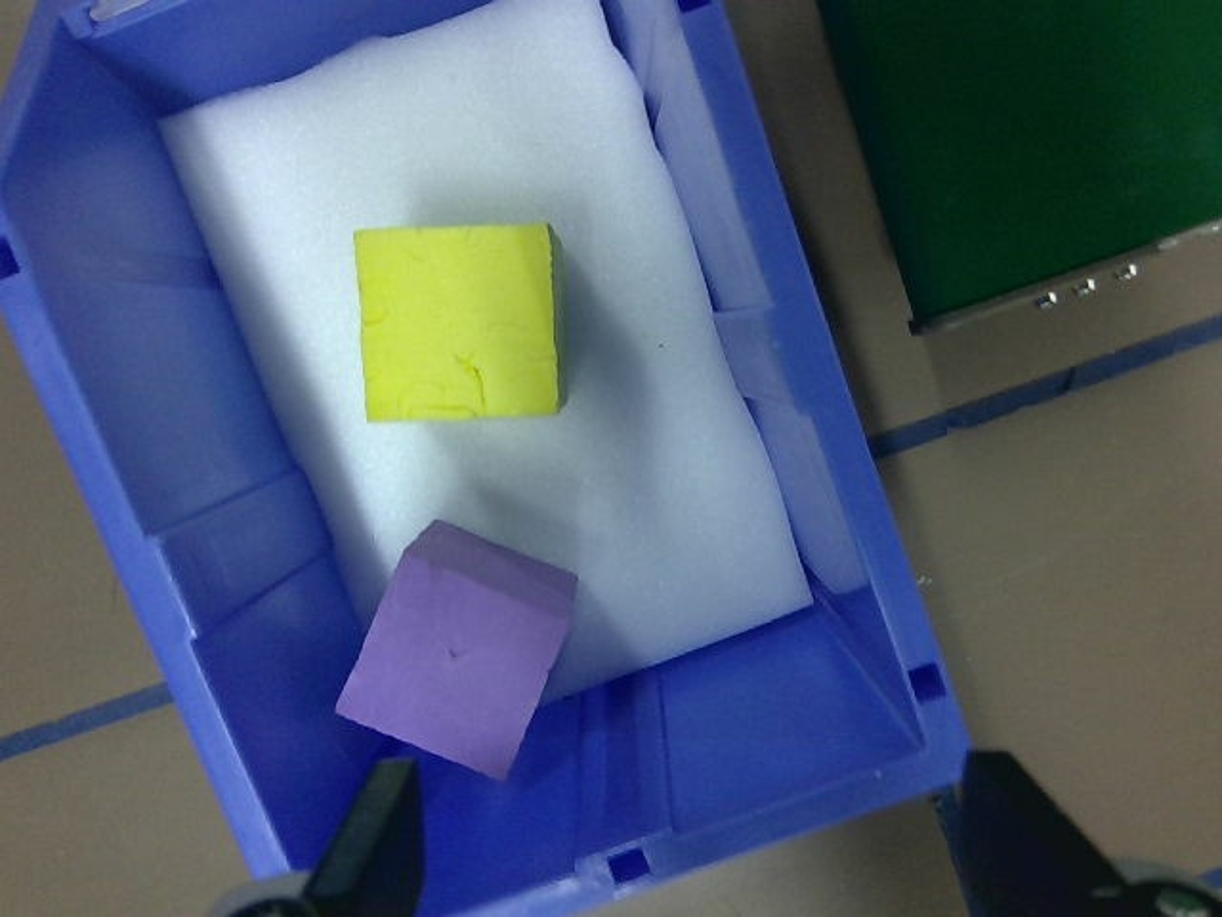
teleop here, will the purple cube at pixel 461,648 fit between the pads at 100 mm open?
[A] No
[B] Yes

[B]

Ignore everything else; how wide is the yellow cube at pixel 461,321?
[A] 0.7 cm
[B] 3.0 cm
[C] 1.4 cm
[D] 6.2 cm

[D]

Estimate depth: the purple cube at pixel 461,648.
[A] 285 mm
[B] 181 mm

[A]

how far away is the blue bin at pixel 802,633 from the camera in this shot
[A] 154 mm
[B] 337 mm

[B]

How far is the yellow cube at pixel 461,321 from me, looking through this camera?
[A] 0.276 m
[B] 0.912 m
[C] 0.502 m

[A]

